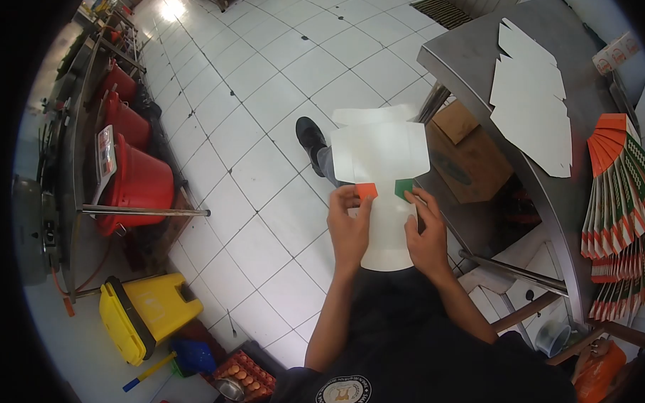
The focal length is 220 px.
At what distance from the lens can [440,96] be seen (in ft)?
1.154

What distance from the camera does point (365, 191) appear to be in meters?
0.386

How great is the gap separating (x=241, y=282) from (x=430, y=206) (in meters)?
1.109

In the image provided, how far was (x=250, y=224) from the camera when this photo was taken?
3.649ft

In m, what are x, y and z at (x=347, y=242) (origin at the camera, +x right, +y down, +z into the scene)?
(0.039, 0.064, 0.337)

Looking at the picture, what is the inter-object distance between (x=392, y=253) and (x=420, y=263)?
0.065m

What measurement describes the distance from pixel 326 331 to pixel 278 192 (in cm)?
82.4

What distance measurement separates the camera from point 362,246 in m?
0.342

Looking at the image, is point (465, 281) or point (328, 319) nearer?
point (328, 319)

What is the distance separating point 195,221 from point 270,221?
0.530m

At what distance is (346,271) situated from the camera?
338 millimetres

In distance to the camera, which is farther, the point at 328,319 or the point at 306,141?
the point at 306,141

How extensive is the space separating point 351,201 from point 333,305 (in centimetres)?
19.1

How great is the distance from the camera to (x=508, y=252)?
26.28 inches

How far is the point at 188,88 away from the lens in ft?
4.257

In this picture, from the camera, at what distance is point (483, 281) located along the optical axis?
675 mm

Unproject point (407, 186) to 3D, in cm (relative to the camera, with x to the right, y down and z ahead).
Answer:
(15.0, -2.7, 36.7)

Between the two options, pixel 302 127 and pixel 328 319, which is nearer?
pixel 328 319

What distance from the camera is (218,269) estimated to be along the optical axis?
3.752 ft

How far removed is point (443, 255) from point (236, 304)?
1.200 meters

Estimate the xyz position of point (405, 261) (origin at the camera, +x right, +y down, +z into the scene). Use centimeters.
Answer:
(14.6, 10.9, 36.0)
